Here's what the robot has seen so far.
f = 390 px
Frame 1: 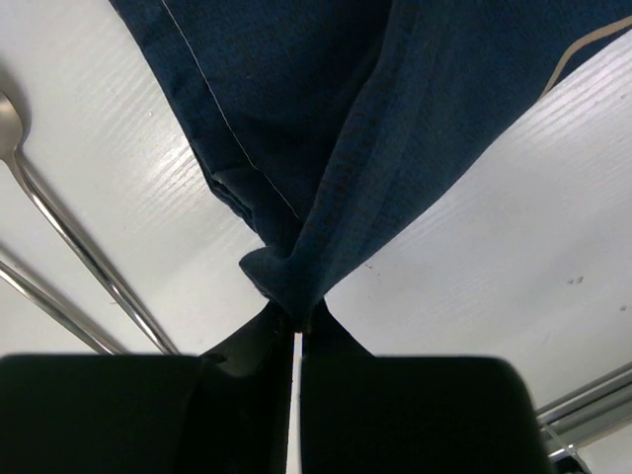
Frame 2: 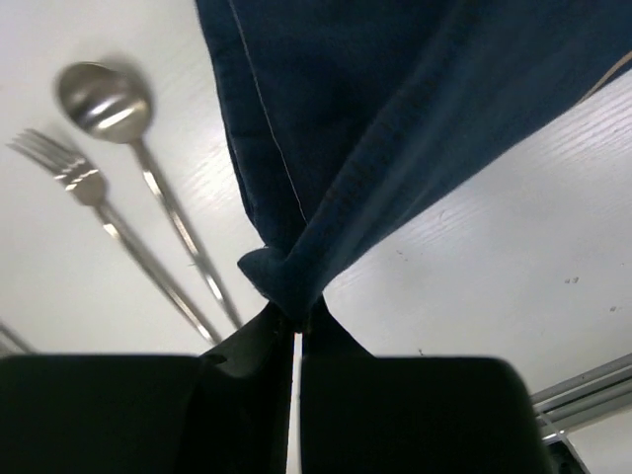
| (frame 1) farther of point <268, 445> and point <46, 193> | Point <46, 193> |
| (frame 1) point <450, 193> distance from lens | 0.20 meters |
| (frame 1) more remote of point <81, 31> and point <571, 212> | Point <571, 212> |
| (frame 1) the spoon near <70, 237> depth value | 0.21 meters |
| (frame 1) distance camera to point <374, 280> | 0.22 meters |
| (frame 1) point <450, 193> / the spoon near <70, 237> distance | 0.20 meters |
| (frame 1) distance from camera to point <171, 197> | 0.20 meters |
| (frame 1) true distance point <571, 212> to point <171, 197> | 0.21 meters |
